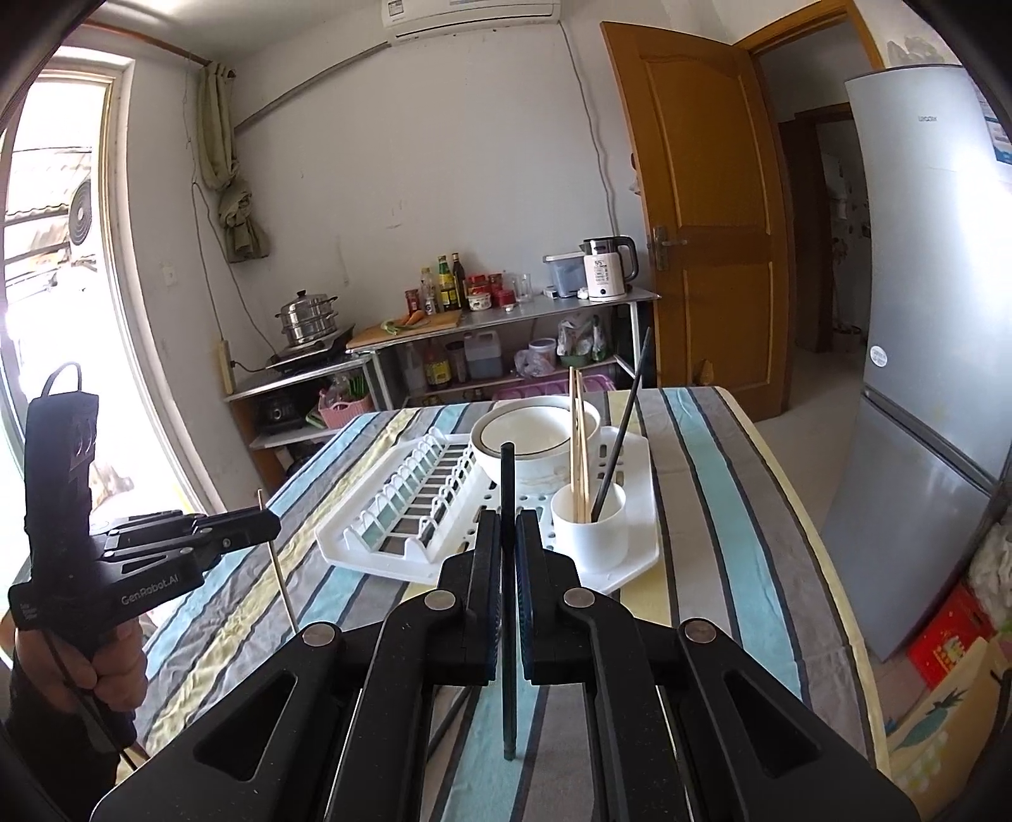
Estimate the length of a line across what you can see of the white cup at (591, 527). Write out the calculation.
Actual size ≈ 6.3 cm
Edge pixels: (554, 531), (627, 525)
Apparent size = √((627 − 554)² + (531 − 525)²) = 73 px
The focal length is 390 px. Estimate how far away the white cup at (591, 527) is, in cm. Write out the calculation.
Depth = focal length × actual size / apparent size = 390 × 6.3 / 73 = 33.7 cm
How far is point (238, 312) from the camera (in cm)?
151.3
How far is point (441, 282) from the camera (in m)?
1.684
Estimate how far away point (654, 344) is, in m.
1.561
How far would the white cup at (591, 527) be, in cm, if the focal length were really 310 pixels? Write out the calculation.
Depth = focal length × actual size / apparent size = 310 × 6.3 / 73 = 26.8 cm
